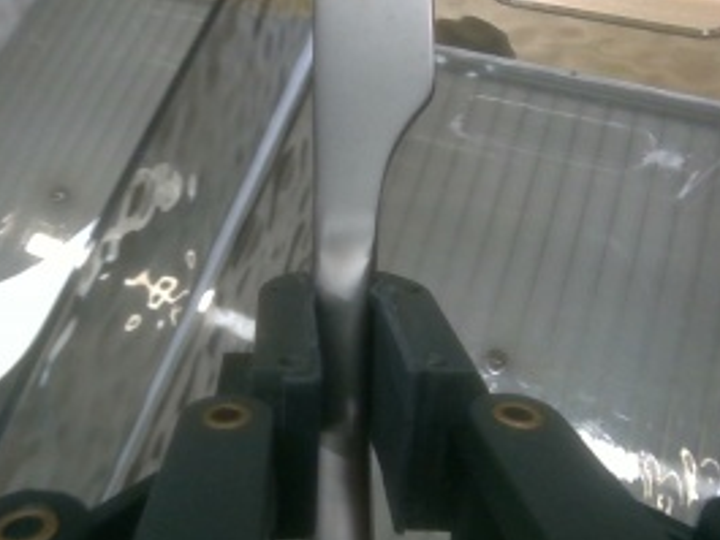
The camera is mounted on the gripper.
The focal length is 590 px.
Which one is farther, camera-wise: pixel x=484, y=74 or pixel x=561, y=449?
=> Looks like pixel x=484, y=74.
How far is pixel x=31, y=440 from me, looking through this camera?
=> It's 14.4 cm away.
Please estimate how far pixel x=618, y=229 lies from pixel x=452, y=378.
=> It comes to 18.3 cm.
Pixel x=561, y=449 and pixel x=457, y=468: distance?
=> approx 1.4 cm
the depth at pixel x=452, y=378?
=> 7.0 cm, roughly.
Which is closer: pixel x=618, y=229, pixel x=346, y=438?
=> Pixel x=346, y=438, by the look of it.
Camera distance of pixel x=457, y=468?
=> It's roughly 7.3 cm from the lens.
